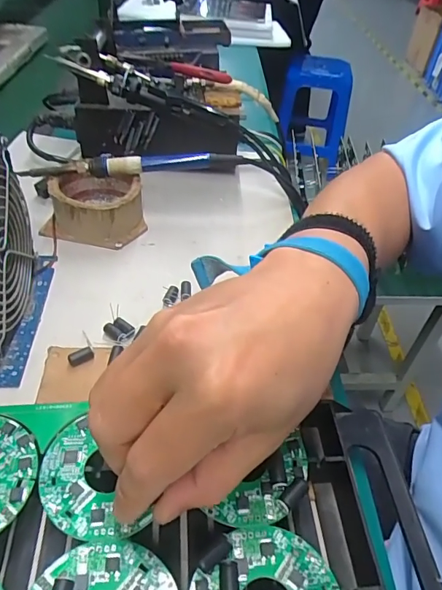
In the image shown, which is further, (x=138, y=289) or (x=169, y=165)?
(x=169, y=165)

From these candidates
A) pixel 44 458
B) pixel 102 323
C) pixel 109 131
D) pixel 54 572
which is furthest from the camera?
pixel 109 131

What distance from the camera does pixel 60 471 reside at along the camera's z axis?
8.98 inches

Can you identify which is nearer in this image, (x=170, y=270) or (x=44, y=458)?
(x=44, y=458)

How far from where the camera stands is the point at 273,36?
2.913ft

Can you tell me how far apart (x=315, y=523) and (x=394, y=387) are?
36.13 inches

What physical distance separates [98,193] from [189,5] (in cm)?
69.6

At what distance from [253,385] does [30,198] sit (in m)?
0.381

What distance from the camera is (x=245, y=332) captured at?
0.172m

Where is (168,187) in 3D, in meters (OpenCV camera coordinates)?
(-0.060, -0.121, 0.498)

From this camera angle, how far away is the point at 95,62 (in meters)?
0.438

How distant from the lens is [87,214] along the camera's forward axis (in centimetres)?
39.1

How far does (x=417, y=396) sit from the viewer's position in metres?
1.151

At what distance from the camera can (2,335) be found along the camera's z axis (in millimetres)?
306

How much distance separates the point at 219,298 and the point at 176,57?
485 mm

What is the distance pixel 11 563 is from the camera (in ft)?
0.733

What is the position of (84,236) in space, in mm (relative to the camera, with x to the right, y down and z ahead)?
(-126, -55, 409)

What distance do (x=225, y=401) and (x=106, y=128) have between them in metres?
0.409

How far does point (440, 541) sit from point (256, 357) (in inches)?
10.30

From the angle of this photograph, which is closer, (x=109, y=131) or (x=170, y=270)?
(x=170, y=270)

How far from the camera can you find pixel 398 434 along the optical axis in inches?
20.99

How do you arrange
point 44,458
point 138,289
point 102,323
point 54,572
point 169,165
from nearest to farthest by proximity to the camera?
point 54,572, point 44,458, point 102,323, point 138,289, point 169,165

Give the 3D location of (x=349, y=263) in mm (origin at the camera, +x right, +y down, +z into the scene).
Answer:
(67, -16, 231)
